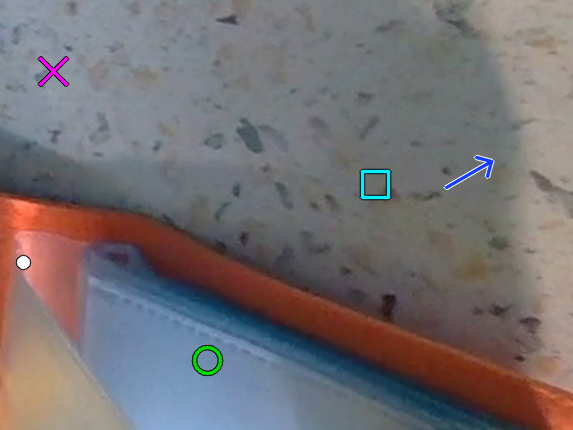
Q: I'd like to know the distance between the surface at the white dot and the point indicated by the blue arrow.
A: Straight-line distance, the surface at the white dot to the point indicated by the blue arrow: 2.9 inches.
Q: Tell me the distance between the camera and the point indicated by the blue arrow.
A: The distance from the camera to the point indicated by the blue arrow is 3.7 inches.
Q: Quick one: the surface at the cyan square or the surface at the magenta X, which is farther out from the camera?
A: Measured from the camera, the farther of the surface at the magenta X and the surface at the cyan square is the surface at the magenta X.
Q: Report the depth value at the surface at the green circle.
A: The surface at the green circle sits 4.2 inches from the camera.
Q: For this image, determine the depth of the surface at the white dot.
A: The distance between the lens and the surface at the white dot is 4.9 inches.
